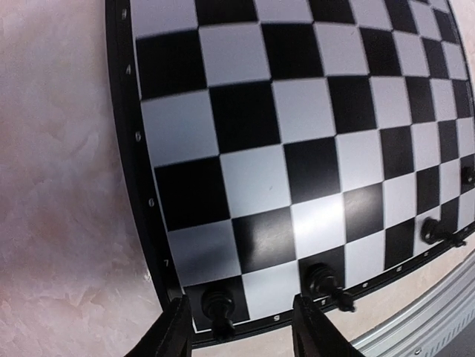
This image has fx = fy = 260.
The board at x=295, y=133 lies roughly 9 cm from the fingertips.
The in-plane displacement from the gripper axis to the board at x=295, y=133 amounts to 3 cm to the right and 5 cm up.
